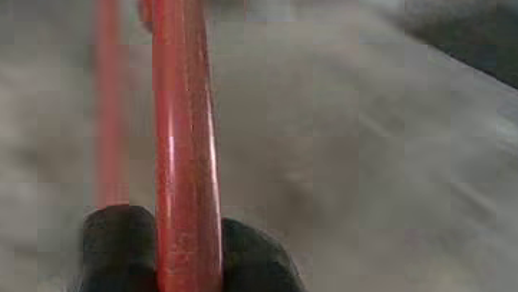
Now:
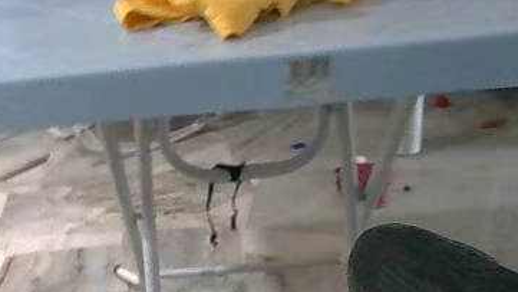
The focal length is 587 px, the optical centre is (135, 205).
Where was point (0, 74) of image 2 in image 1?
out of view
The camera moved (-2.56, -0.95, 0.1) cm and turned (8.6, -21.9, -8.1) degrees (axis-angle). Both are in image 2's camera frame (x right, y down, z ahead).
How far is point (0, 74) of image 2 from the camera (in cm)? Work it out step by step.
Same point in image 1: out of view, so can't triangulate
Depth by eye ≈ 44.0 cm
